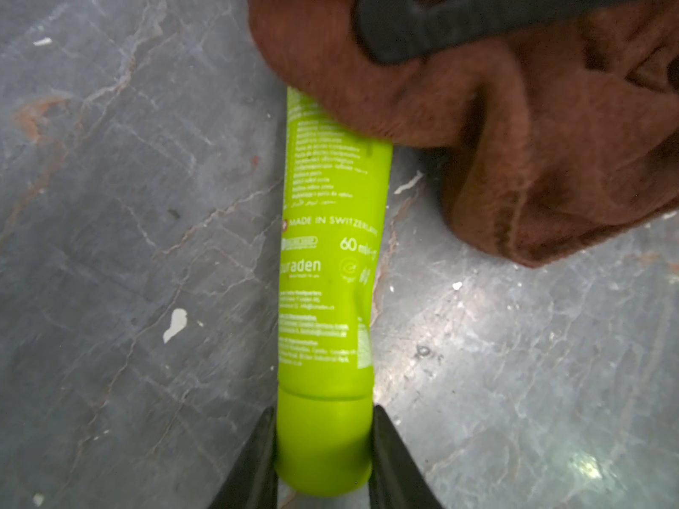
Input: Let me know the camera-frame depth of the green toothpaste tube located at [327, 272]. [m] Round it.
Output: 0.08 m
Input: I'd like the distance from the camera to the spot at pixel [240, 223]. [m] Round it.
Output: 0.10 m
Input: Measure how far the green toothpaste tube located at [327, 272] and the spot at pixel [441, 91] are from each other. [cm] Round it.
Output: 6 cm
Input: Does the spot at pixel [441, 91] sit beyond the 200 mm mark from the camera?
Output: no
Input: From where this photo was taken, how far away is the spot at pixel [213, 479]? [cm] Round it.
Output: 9 cm
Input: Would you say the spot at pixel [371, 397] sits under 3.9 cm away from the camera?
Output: no
